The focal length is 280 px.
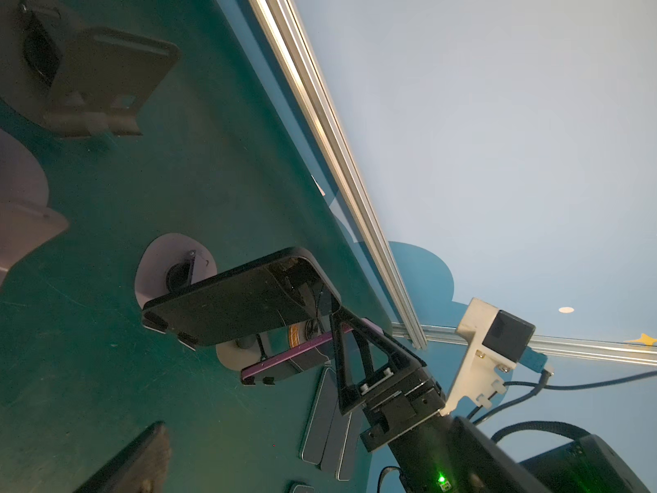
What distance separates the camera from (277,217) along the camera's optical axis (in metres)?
0.401

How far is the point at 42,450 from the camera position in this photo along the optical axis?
16.3cm

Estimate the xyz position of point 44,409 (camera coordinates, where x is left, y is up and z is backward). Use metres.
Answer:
(0.197, -0.104, -0.166)

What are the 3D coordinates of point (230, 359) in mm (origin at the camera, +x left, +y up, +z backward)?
(117, -125, -306)

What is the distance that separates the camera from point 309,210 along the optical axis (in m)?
0.477

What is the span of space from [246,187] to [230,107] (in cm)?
8.8

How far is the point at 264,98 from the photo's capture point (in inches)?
15.36

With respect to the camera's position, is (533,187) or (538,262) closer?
(533,187)

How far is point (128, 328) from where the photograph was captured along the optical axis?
8.54 inches

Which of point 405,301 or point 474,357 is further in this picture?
point 405,301

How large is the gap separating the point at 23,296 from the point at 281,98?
0.348 m

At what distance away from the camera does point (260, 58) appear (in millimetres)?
366

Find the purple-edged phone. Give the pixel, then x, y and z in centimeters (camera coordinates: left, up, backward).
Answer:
(291, 354), at (3.6, -9.7, -25.2)

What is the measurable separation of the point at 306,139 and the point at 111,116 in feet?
0.920

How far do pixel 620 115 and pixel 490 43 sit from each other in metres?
0.159

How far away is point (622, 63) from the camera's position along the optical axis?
11.78 inches

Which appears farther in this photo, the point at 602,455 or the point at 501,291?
the point at 501,291

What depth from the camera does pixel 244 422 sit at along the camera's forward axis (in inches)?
12.67
